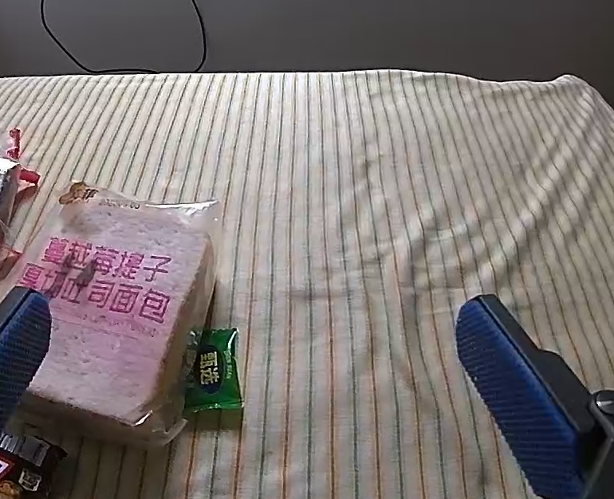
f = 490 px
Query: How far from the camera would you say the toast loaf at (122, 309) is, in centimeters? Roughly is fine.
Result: In camera coordinates, the toast loaf at (122, 309) has a depth of 19 cm.
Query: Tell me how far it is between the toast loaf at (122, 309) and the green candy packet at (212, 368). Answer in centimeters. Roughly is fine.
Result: A string stretched from the toast loaf at (122, 309) to the green candy packet at (212, 368) would measure 5 cm.
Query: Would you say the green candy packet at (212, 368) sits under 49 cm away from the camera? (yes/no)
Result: Yes
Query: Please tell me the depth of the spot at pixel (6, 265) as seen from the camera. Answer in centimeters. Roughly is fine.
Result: From where the picture was taken, the spot at pixel (6, 265) is about 23 cm away.
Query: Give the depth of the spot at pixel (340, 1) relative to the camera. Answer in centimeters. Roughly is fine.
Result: From where the picture was taken, the spot at pixel (340, 1) is about 60 cm away.
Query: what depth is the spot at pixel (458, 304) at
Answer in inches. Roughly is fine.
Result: In camera coordinates, the spot at pixel (458, 304) has a depth of 9 in.
